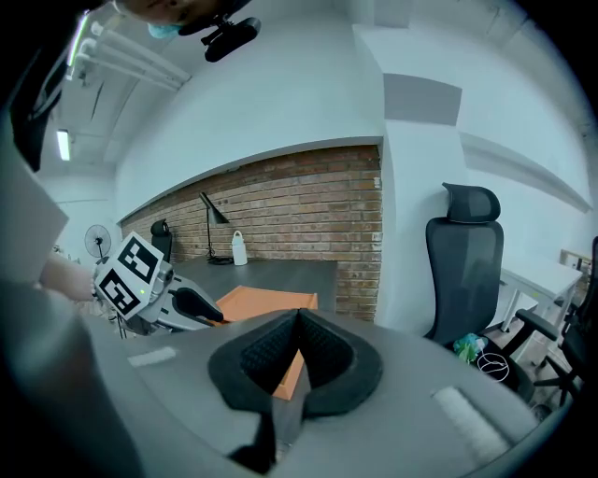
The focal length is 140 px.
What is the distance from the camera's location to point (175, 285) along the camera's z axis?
0.620 feet

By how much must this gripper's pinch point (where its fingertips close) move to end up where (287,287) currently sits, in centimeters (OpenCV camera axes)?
(-3.4, 15.8, 47.6)

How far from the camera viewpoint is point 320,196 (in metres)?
0.842

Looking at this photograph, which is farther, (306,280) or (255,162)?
(255,162)

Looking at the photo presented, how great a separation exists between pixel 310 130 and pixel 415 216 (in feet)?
2.258

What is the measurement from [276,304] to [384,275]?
68.9 cm

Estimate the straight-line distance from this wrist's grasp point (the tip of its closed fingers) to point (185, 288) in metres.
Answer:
0.214

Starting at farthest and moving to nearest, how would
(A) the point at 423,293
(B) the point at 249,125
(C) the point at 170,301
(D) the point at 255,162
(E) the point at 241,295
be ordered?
(D) the point at 255,162 → (B) the point at 249,125 → (A) the point at 423,293 → (E) the point at 241,295 → (C) the point at 170,301

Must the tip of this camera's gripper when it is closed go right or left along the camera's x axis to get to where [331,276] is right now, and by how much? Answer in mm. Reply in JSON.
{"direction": "right", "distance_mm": 171}

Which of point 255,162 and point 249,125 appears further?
point 255,162

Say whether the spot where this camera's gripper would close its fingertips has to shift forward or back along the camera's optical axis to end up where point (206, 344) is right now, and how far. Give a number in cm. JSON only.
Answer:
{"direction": "back", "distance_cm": 5.9}

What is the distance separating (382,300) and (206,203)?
1335mm

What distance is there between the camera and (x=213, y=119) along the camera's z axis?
0.827 m

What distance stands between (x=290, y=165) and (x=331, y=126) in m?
0.350

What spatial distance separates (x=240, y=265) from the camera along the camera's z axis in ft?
2.954

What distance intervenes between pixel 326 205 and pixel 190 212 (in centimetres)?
130.5

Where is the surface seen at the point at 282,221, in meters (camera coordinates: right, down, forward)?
(-0.096, -0.107, 0.939)

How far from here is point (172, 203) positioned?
129.5cm

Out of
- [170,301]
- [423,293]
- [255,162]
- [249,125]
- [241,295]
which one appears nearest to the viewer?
[170,301]

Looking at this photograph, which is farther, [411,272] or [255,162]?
[255,162]

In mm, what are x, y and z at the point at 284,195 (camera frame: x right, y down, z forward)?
(-82, -278, 908)

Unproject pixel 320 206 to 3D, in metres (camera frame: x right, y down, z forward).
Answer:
(0.148, -0.191, 0.852)

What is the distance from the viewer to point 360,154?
0.735 metres

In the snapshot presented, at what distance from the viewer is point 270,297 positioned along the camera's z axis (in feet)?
1.221

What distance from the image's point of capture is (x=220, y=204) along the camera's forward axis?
1.076m

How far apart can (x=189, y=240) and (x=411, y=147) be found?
6.209 ft

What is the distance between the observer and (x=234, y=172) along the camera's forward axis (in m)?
0.991
